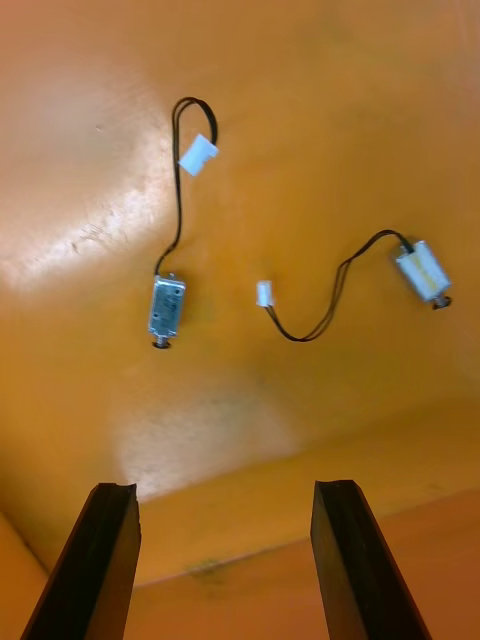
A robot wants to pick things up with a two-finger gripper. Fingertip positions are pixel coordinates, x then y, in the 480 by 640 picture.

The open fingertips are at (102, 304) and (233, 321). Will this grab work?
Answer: Yes

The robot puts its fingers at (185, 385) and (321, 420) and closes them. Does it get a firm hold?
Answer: No

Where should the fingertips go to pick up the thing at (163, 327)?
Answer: [[124, 301], [211, 317]]

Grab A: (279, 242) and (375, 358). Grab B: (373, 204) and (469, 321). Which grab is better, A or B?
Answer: B

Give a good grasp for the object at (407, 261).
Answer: [[379, 300], [455, 242]]

